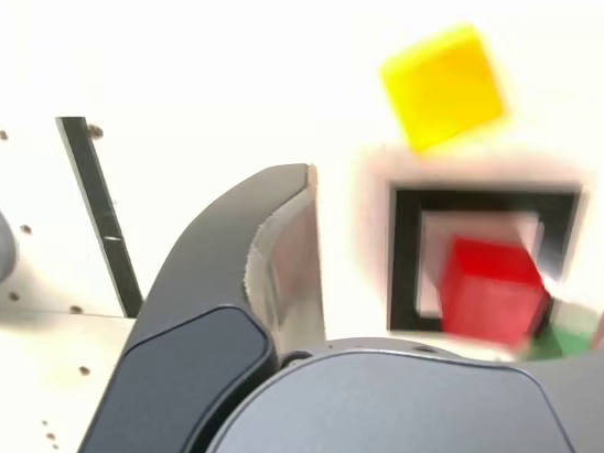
Operator: If the picture were flipped upside down, would the red cube at (495, 297) be below the yellow cube at (443, 93)?
Robot: No.
Operator: Cropping in from just one edge, from which edge, top or bottom, would the red cube at (495, 297) survive longer than the yellow cube at (443, 93)?
Robot: Top.
